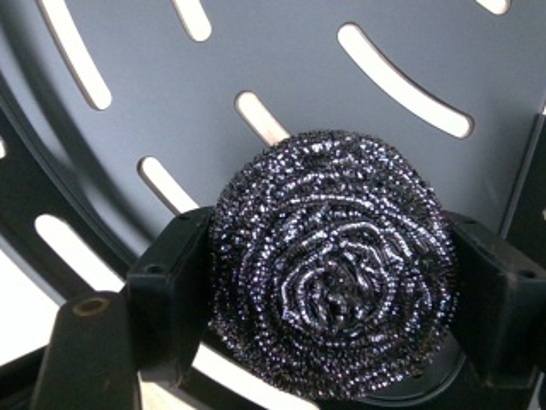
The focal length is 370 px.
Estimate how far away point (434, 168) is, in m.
0.132
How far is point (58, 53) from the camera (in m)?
0.121
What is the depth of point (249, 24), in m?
0.121
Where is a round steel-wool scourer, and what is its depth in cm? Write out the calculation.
Position in the image: (333, 282)
Endpoints: (216, 267), (456, 263)
Span in the image = √((456 − 216)² + (267 − 263)²) = 240 px
Actual span ≈ 5.1 cm
Distance = focal length × actual span ÷ span in the image = 370 × 5.1 ÷ 240 = 7.9 cm
